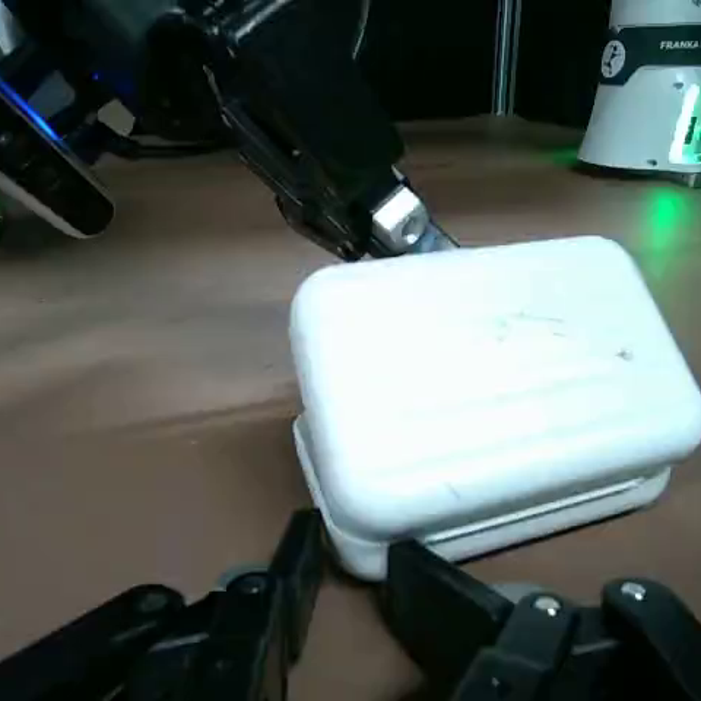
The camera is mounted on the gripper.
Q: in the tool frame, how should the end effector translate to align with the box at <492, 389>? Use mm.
Right 35mm / up 43mm.
